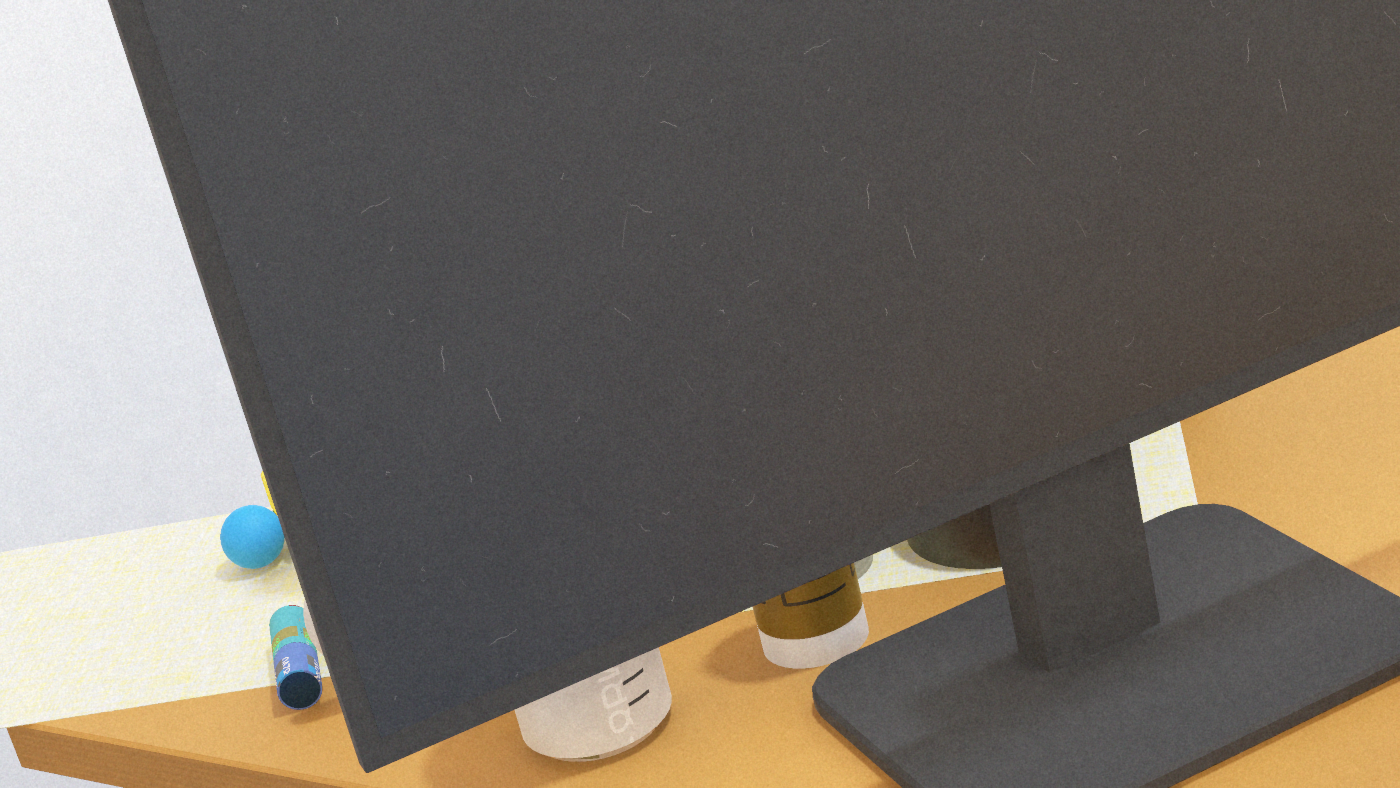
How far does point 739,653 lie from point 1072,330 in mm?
243

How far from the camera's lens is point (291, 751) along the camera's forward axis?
1142mm

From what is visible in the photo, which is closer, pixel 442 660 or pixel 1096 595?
pixel 442 660

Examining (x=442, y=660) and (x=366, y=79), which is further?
(x=442, y=660)

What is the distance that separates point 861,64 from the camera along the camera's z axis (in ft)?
2.98

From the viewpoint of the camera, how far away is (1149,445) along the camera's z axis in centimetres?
122.4

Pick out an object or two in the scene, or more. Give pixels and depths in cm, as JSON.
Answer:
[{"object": "ball", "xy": [252, 536], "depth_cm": 130.4}]

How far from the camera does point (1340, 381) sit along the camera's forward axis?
124.1 centimetres

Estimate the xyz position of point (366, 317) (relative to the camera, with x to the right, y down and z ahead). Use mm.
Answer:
(-114, -26, 857)

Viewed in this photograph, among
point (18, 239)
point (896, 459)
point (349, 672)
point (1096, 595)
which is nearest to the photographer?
point (349, 672)

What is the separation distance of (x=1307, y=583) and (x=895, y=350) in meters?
0.23

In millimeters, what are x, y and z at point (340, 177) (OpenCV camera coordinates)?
(-120, -72, 839)

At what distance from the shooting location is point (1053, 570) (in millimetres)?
1023

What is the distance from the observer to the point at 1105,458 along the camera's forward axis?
101.8 cm

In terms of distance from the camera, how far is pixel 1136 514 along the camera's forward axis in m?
1.03

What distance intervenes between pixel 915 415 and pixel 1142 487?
0.856 ft

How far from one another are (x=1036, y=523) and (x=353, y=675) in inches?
11.37

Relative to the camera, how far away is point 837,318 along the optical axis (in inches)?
36.79
